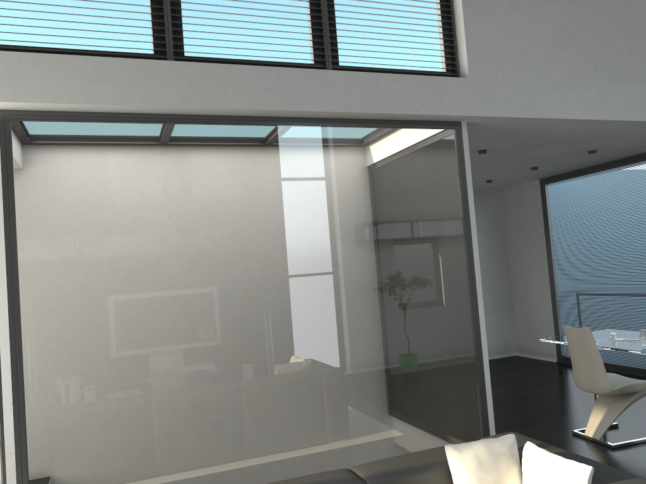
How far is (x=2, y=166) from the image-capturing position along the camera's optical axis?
10.9 ft

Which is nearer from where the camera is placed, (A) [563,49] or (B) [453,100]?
(B) [453,100]

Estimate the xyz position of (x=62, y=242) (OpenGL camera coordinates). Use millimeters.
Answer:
(-1583, -6, -3395)

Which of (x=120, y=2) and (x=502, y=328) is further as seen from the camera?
(x=502, y=328)

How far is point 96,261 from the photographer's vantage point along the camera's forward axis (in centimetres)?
345

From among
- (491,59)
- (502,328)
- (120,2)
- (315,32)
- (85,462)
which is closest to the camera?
(85,462)

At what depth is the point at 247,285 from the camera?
3.77 meters

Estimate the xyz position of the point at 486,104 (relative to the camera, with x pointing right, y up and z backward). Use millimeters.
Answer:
(1279, 1081, -4386)

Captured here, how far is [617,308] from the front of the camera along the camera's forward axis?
7.15m

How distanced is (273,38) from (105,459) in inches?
118

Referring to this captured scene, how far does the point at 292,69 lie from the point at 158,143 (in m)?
1.04

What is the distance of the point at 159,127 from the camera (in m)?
3.65

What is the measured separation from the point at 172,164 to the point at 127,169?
0.28 meters

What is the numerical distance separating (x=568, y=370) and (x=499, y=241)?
2348 millimetres

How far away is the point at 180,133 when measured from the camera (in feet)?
12.1

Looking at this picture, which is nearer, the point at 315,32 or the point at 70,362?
the point at 70,362

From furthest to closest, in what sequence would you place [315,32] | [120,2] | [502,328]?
[502,328] → [315,32] → [120,2]

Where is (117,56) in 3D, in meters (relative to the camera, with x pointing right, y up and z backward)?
(-1.32, 1.19, -3.58)

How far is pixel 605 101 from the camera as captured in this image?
4834 millimetres

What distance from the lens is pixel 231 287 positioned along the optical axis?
3733 millimetres

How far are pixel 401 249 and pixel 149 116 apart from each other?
6.59 ft

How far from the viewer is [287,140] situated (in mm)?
3951

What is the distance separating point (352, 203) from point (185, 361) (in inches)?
63.0
